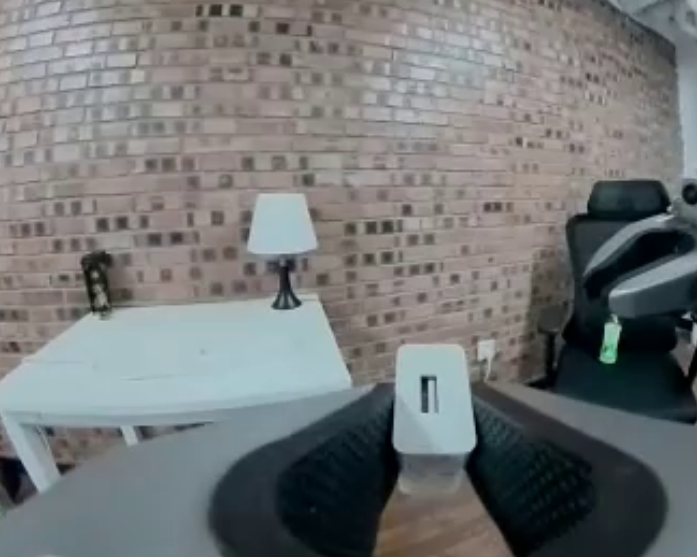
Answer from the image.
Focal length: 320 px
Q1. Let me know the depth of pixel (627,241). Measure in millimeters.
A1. It's 190 mm away.

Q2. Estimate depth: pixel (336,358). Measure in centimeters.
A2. It's about 72.2 cm away.

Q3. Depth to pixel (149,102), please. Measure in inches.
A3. Estimated at 37.0 in.

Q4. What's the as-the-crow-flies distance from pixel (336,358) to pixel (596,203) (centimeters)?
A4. About 115.4 cm, straight-line.

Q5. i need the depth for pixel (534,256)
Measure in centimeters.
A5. The depth is 134.2 cm.

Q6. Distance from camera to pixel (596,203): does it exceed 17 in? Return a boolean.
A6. true

